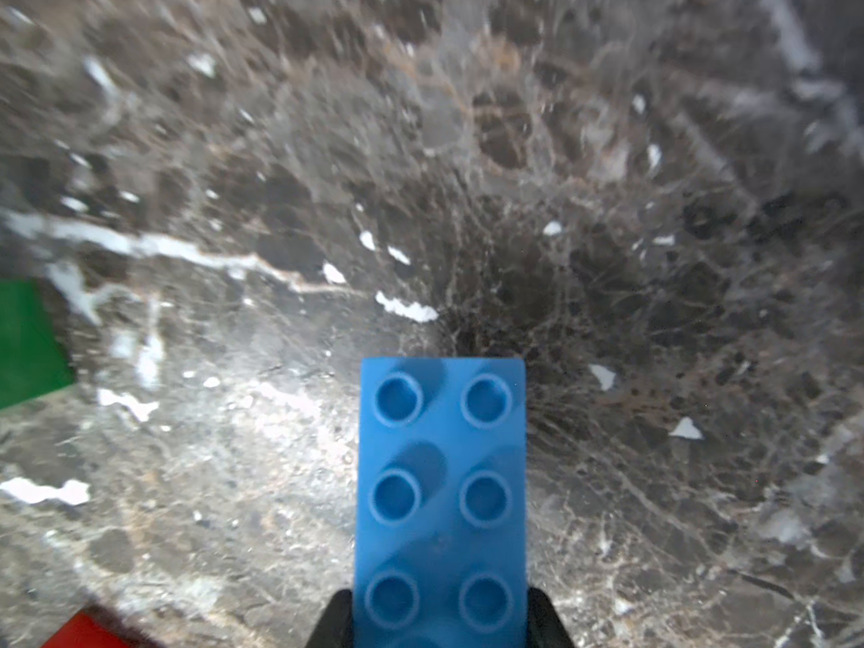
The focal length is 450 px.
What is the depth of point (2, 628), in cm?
16.2
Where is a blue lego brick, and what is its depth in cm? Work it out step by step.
Pixel: (440, 553)
Edges: (355, 549), (525, 549)
Size in the image = 525 - 355 = 170 px
Real size ≈ 3.0 cm
Distance from the camera = focal length · real size / size in the image = 450 · 3.0 / 170 = 7.9 cm
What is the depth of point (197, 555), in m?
0.15
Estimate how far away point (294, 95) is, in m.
0.12
